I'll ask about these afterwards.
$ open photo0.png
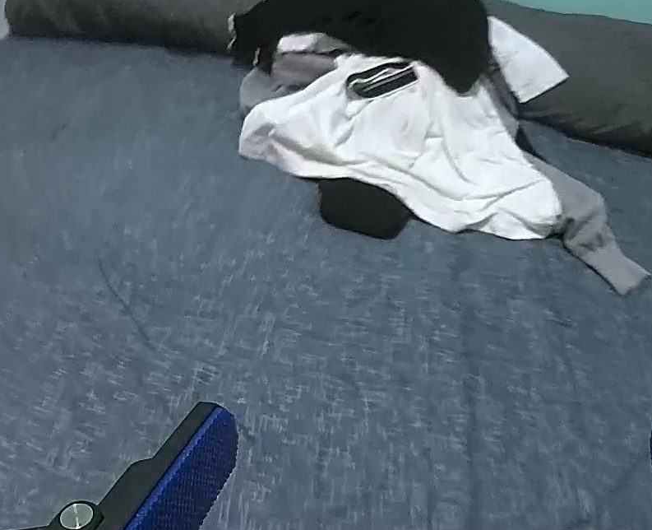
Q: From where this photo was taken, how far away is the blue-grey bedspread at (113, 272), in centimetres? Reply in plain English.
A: Seen from the camera, the blue-grey bedspread at (113, 272) lies at a depth of 47.3 cm.
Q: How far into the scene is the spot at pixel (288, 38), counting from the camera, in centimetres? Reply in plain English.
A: The spot at pixel (288, 38) has a depth from the camera of 74.3 cm.
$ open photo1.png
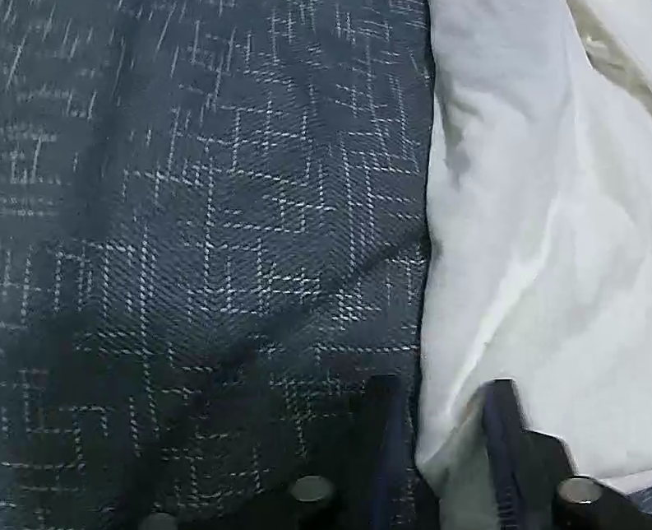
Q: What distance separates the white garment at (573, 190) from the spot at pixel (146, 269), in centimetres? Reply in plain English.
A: Measured point to point, the white garment at (573, 190) and the spot at pixel (146, 269) are 12.8 cm apart.
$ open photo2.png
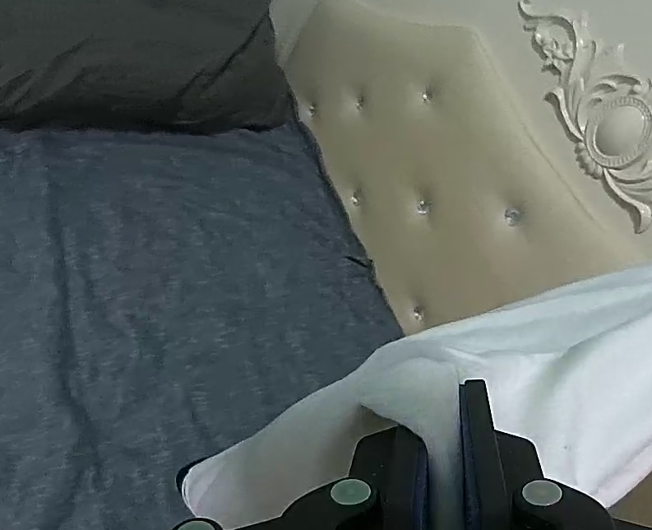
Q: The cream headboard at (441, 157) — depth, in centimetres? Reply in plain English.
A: The camera is separated from the cream headboard at (441, 157) by 59.8 cm.
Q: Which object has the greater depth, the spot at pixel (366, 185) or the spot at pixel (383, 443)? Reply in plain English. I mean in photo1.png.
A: When the spot at pixel (366, 185) and the spot at pixel (383, 443) are compared by camera distance, the farther is the spot at pixel (366, 185).
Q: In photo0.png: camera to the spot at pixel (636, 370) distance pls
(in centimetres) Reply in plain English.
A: Seen from the camera, the spot at pixel (636, 370) lies at a depth of 45.0 cm.
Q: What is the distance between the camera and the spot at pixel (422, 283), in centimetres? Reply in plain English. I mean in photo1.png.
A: From where the picture was taken, the spot at pixel (422, 283) is about 13.9 cm away.
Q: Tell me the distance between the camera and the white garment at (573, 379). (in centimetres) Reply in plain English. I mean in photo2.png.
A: The z-distance from the camera to the white garment at (573, 379) is 11.9 cm.
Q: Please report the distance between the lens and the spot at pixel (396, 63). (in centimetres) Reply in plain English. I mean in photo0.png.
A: The distance between the lens and the spot at pixel (396, 63) is 68.3 cm.
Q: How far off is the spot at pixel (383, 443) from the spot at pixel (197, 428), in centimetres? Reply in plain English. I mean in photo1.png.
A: Taking depth into account, the spot at pixel (197, 428) and the spot at pixel (383, 443) are 4.2 cm apart.
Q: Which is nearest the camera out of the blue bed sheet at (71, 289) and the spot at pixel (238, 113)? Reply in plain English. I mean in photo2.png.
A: Depth-wise, of the blue bed sheet at (71, 289) and the spot at pixel (238, 113), the nearer is the blue bed sheet at (71, 289).
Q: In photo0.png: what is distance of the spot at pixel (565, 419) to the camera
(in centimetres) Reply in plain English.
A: The distance between the lens and the spot at pixel (565, 419) is 40.5 cm.
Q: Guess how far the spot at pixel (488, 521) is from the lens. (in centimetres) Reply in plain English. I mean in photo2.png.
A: The spot at pixel (488, 521) has a depth from the camera of 6.8 cm.
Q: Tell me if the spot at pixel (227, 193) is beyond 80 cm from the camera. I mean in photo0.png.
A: nope
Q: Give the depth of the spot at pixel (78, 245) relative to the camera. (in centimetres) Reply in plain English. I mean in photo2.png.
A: The distance from the camera to the spot at pixel (78, 245) comes out to 58.0 cm.
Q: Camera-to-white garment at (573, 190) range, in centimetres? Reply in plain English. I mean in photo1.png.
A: Seen from the camera, the white garment at (573, 190) lies at a depth of 15.0 cm.
